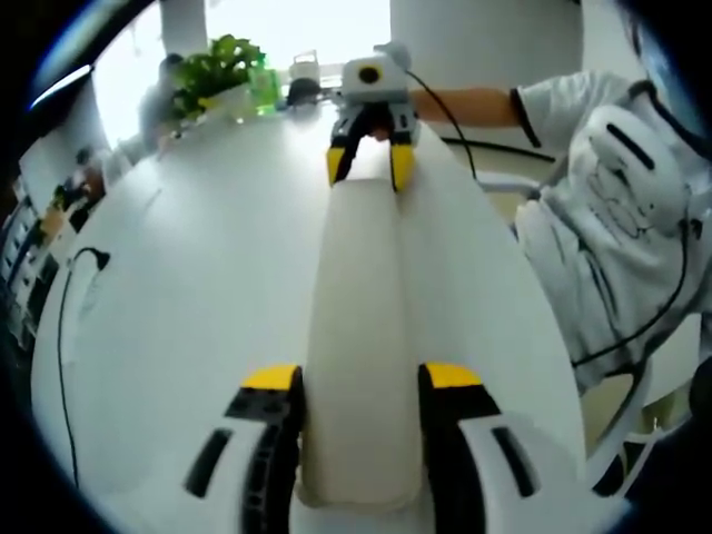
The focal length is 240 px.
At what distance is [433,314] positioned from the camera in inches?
6.06

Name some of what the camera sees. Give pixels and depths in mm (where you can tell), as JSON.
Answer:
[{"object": "green plant", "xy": [217, 69]}, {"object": "bottle", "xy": [264, 89], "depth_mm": 553}, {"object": "white T-shirt", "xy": [606, 223]}, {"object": "black cable", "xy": [60, 334]}, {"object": "white table", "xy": [200, 289], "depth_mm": 174}, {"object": "long cream cutlery case", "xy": [362, 334], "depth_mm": 112}]

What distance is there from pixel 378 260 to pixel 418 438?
0.102 metres

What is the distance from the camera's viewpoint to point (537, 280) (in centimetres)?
16.4

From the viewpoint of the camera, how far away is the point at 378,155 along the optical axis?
0.312 metres

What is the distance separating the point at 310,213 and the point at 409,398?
19.5 centimetres

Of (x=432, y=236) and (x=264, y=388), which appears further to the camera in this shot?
(x=432, y=236)

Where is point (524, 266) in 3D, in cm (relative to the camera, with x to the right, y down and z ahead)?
(14.7, 0.1, 17.6)

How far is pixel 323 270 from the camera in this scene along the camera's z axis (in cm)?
14.0

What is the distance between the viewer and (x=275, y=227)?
0.219m

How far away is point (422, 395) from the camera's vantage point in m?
0.094

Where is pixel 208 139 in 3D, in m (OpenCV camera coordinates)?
(-0.472, -0.383, 0.519)

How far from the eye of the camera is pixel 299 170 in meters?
0.295

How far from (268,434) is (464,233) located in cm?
21.2

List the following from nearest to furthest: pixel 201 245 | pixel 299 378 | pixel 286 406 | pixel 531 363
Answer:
pixel 286 406, pixel 299 378, pixel 531 363, pixel 201 245

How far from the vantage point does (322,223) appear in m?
0.220

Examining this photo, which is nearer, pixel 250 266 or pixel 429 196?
pixel 250 266

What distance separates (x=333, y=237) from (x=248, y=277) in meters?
0.086
